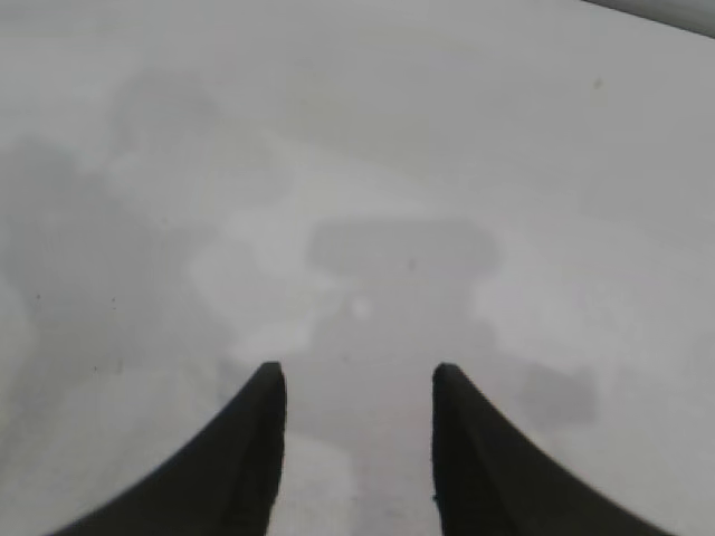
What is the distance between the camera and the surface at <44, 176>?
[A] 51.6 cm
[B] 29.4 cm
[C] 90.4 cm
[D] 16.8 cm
B
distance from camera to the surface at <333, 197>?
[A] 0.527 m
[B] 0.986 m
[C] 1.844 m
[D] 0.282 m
D
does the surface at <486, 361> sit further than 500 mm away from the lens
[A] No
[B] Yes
A
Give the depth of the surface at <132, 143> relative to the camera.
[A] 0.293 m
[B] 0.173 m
A
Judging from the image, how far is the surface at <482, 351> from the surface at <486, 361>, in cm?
0.5 cm.
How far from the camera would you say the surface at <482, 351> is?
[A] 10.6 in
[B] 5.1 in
A
